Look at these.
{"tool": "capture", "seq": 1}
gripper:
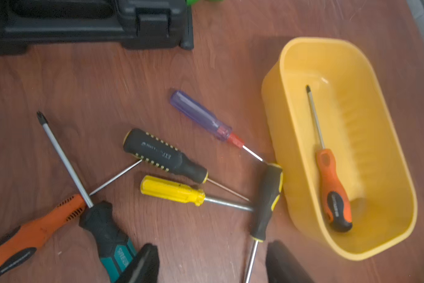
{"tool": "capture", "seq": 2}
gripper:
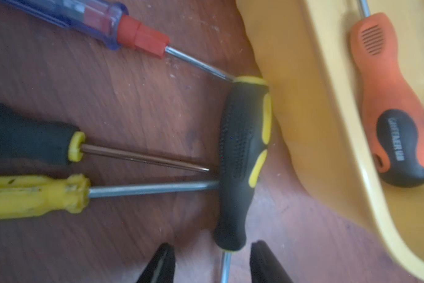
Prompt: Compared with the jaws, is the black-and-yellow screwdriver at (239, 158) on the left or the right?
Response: right

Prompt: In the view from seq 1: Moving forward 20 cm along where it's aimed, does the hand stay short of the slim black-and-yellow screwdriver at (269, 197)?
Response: No

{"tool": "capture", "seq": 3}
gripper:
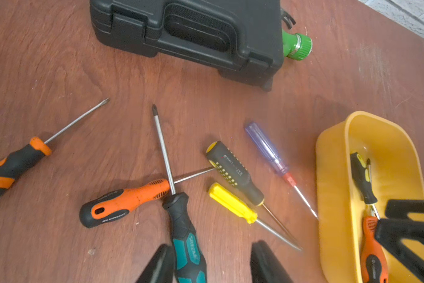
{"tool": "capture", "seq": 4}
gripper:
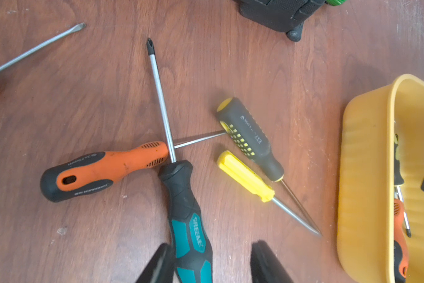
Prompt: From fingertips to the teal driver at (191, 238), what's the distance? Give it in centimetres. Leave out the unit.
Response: 6.9

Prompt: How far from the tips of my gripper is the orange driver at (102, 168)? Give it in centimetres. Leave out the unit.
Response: 9.4

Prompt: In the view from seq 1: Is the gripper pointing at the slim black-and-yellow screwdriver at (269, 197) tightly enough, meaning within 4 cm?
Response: No

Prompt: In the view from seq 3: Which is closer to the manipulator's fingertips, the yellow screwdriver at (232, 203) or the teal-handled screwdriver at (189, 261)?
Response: teal-handled screwdriver

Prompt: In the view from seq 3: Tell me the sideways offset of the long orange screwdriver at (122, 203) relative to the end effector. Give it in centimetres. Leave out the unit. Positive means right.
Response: -8.9

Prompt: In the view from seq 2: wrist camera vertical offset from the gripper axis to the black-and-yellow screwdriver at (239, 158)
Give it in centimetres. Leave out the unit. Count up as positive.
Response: +3.2

